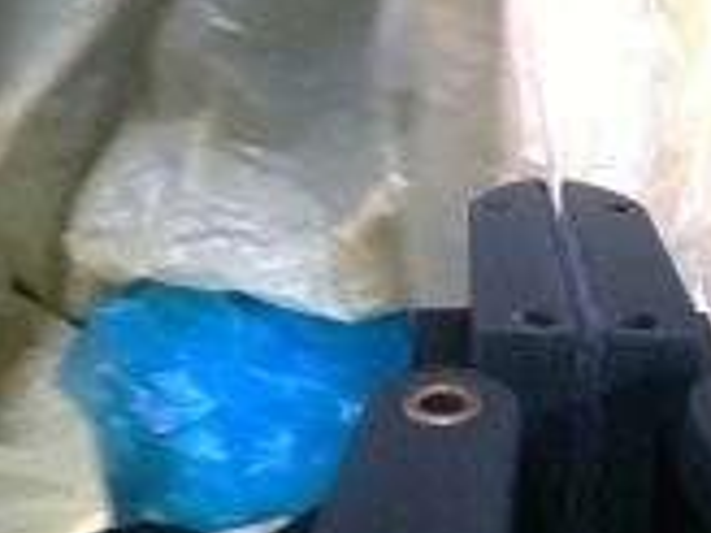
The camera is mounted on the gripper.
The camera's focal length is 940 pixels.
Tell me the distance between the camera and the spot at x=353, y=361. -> ~0.24 m
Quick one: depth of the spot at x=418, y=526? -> ~0.07 m
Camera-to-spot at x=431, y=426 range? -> ~0.08 m
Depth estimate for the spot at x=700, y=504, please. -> ~0.07 m
